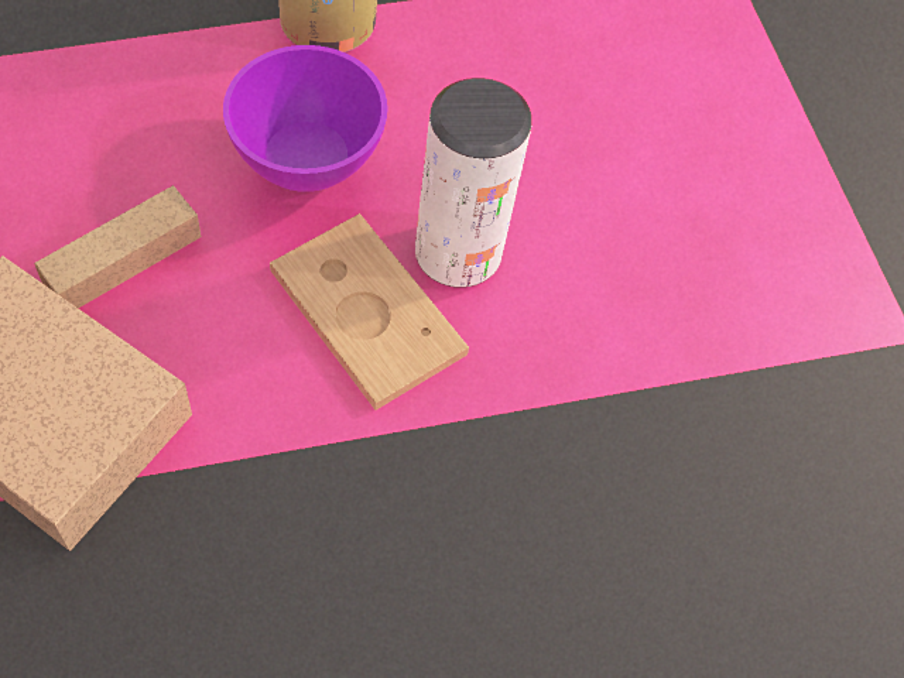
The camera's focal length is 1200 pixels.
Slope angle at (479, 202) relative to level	90°
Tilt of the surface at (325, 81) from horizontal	67°
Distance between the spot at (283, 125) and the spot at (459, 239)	163mm
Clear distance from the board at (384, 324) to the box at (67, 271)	49mm
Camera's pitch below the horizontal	60°
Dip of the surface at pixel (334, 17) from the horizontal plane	90°
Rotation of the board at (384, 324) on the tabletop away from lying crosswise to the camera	54°
